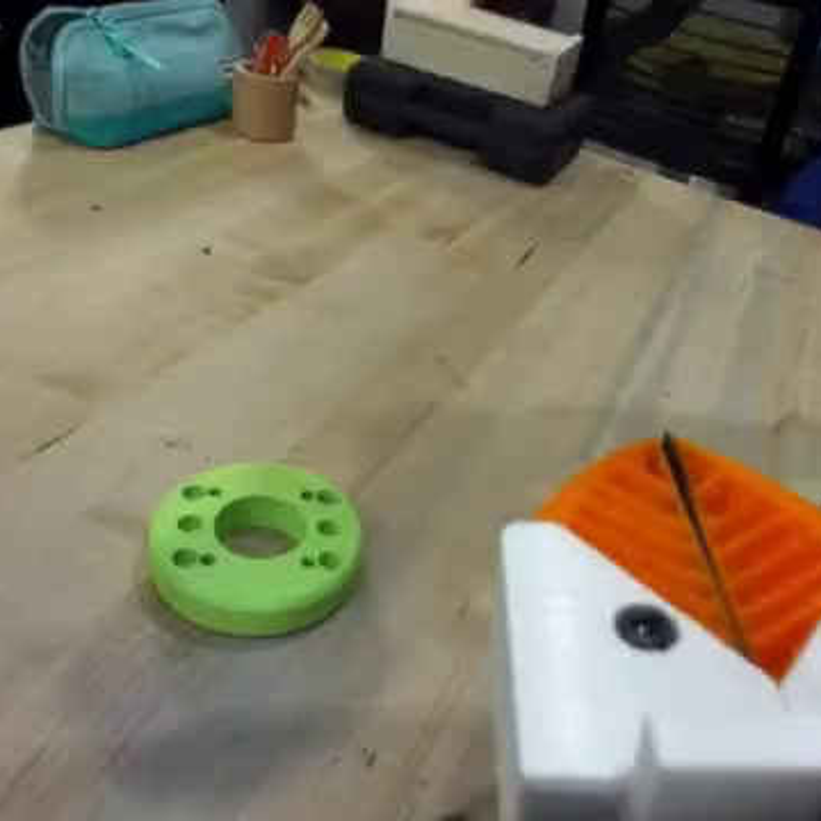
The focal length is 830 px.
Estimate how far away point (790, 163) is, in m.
1.644
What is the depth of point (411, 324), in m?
0.551
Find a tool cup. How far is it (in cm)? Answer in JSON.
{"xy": [265, 96], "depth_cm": 74.3}
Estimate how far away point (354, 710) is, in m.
0.312
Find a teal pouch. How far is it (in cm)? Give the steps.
Location: (131, 64)
Opposite edges: (23, 82), (232, 66)
Apparent size = sqrt((232 - 23)^2 + (82 - 66)^2) = 210 px
True size: about 18.6 cm
Distance = focal length * true size / apparent size = 830 * 18.6 / 210 = 73.5 cm
